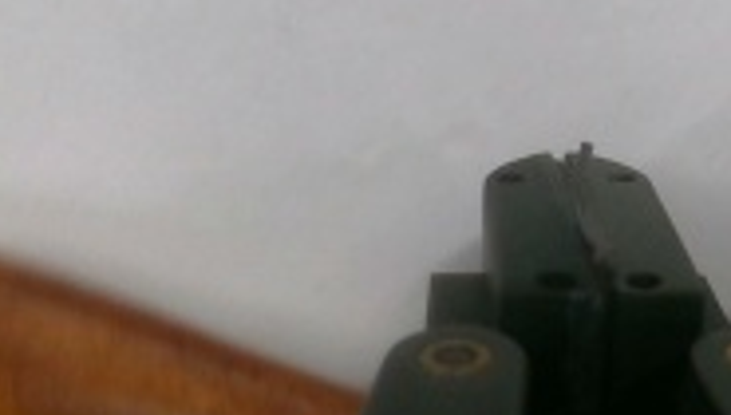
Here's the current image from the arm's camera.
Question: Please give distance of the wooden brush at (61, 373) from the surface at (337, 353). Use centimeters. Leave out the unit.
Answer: 3.3

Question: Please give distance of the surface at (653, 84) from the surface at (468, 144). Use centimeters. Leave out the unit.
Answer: 2.6

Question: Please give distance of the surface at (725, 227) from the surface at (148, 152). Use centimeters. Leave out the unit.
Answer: 7.7

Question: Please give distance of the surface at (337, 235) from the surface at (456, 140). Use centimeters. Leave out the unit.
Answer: 2.0

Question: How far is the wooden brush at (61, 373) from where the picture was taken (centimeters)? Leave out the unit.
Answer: 10.6

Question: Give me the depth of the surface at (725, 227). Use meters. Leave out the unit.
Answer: 0.109

